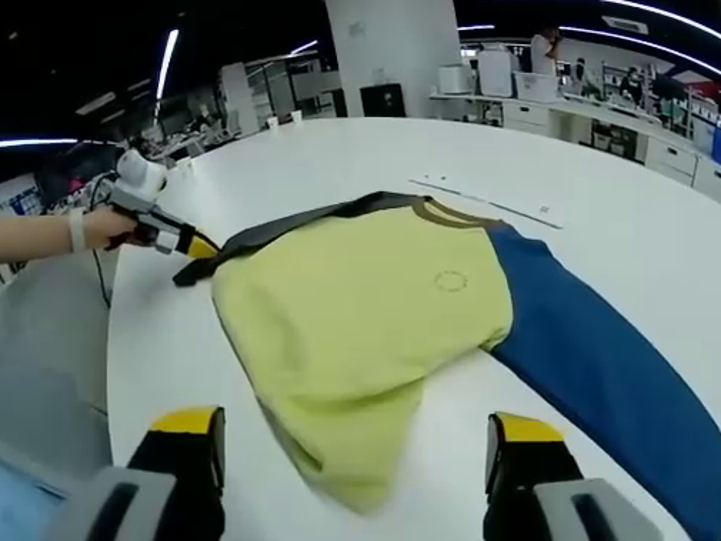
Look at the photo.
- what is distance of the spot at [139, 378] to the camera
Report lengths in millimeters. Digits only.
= 236
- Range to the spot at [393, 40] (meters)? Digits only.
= 2.209
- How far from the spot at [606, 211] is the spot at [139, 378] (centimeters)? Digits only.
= 67.8
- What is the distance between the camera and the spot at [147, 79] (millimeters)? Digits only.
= 3670
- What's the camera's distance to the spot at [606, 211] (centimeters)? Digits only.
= 36.4
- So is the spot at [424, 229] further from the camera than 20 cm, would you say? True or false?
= True.
